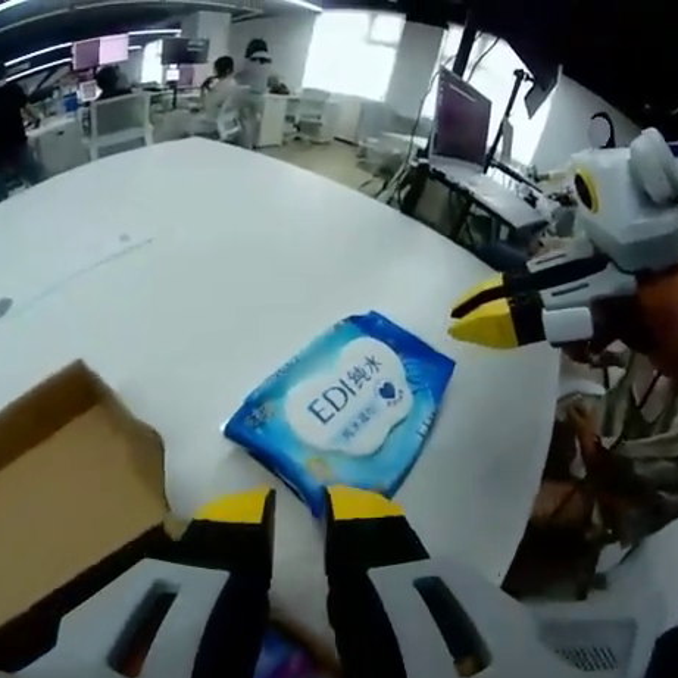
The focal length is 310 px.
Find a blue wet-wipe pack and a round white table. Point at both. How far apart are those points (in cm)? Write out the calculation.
Blue wet-wipe pack: at (344, 403), depth ≈ 22.1 cm
Round white table: at (186, 250), depth ≈ 38.0 cm
Difference in the image plane ≈ 25.1 cm
Depth difference = 38.0 - 22.1 = 15.9 cm
Distance = √(difference in the image plane² + depth difference²) = √(25.1² + 15.9²) = 29.7 cm
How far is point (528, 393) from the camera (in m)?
0.310
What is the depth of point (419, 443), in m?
0.216
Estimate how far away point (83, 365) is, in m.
0.197
